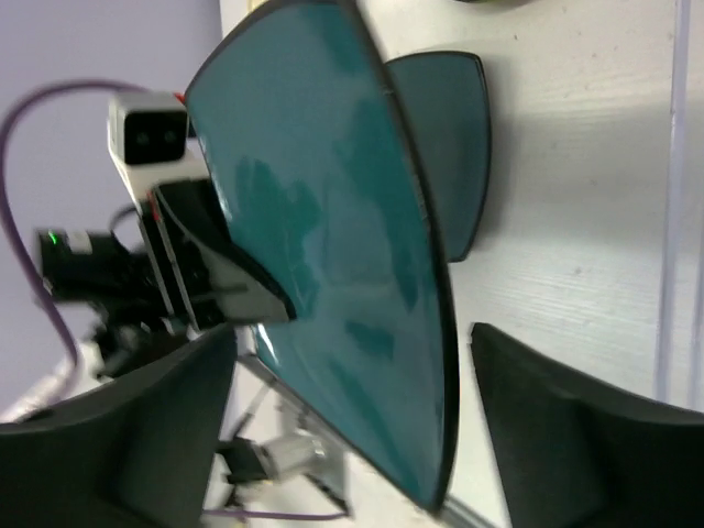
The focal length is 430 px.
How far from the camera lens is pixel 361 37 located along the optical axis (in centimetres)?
12.8

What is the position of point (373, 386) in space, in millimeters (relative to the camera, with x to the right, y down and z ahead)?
(7, 51, 183)

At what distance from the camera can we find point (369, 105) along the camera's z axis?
13.0 centimetres

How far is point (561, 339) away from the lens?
13.24 inches

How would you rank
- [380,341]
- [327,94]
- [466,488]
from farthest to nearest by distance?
[466,488] > [380,341] > [327,94]

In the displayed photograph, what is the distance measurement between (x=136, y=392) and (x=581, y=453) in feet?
0.283

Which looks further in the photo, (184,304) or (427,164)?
(427,164)

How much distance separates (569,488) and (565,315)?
0.277 meters

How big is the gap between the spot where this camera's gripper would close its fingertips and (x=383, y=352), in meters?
0.027

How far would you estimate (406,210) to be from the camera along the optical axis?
13.5 centimetres

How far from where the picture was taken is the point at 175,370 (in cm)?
10.1

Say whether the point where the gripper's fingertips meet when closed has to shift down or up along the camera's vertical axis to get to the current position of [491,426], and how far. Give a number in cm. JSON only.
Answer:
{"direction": "down", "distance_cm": 2.4}

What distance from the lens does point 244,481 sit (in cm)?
58.0

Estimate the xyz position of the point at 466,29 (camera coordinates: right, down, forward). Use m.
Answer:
(0.092, -0.200, 0.361)

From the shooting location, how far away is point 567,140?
31.1 centimetres

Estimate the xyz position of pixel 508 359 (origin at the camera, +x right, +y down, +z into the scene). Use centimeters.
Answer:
(3.9, 2.4, 11.2)

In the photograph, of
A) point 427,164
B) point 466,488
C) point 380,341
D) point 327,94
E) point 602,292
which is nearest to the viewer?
point 327,94

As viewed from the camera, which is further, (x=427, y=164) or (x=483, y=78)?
(x=427, y=164)

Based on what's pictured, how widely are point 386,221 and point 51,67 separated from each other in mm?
739

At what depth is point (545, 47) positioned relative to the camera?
1.025ft

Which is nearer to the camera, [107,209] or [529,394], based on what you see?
[529,394]

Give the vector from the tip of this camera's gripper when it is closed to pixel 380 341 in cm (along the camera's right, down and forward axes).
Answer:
(1.1, 0.6, 2.3)

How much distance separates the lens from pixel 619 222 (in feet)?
0.954

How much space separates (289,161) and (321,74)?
0.044 m

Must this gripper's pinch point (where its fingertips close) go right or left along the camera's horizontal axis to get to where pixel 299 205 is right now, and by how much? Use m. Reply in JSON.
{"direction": "left", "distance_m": 0.023}

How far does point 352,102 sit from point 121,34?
740mm

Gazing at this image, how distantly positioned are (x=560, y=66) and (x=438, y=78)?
0.097 metres
